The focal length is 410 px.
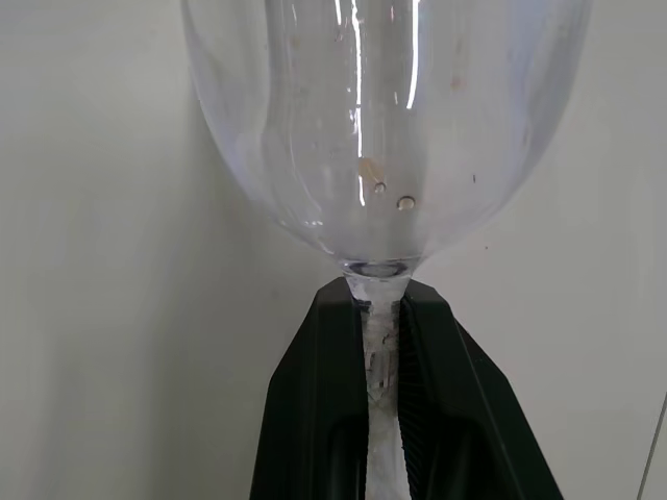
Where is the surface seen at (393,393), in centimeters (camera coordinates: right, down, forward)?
(1.3, 2.8, 7.9)

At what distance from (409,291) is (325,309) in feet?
0.055

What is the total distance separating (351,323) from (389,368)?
14mm

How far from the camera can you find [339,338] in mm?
71

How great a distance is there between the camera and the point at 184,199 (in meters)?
0.111

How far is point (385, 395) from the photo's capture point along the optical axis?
3.10 inches

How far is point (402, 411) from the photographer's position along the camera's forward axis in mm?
75

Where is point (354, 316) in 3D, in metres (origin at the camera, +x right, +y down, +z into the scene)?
(0.005, 0.013, 0.076)

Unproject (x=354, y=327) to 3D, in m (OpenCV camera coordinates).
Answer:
(0.005, 0.014, 0.073)

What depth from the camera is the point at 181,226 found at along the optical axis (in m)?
0.111

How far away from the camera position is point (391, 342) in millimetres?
79

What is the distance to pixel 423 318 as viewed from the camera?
74 mm

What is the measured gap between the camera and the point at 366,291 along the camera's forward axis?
0.254ft

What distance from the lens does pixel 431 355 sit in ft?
0.220
